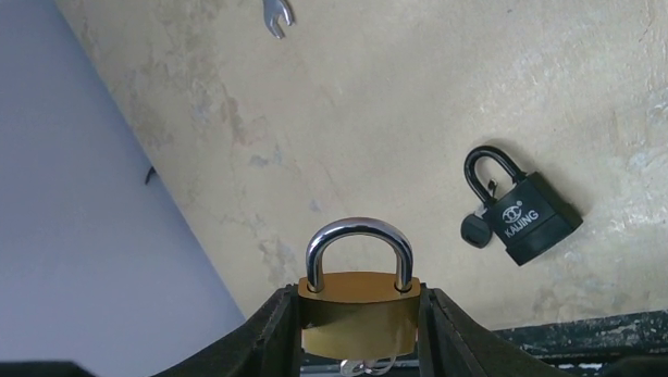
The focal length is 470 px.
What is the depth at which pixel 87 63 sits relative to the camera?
82.8 cm

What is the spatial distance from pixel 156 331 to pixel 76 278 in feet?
0.46

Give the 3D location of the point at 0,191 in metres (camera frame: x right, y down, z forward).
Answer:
(-0.475, 0.006, 0.705)

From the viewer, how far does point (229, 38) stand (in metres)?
0.51

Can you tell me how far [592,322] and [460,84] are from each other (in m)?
0.20

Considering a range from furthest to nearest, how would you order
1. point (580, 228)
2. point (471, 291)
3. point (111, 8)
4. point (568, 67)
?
point (111, 8), point (471, 291), point (580, 228), point (568, 67)

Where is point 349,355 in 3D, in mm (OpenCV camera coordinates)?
(5, 51, 141)

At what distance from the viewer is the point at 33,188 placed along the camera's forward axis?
72.8cm

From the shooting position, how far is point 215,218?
28.03 inches

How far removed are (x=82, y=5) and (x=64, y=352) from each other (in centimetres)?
50.6

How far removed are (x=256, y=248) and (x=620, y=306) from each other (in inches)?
18.32

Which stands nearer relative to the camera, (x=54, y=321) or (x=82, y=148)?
(x=54, y=321)

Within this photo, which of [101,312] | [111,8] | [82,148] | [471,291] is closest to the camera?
[471,291]

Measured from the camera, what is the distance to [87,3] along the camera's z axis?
0.72m

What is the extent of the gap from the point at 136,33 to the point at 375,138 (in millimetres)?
408

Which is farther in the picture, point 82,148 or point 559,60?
point 82,148

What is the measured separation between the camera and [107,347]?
0.71 m

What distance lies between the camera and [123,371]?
0.71 meters

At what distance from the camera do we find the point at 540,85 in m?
0.30

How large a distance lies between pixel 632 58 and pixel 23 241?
769 millimetres

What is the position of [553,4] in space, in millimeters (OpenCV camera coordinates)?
(132, -110, 277)

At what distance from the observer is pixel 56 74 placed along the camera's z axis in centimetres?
79.8

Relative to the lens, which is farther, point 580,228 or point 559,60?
point 580,228
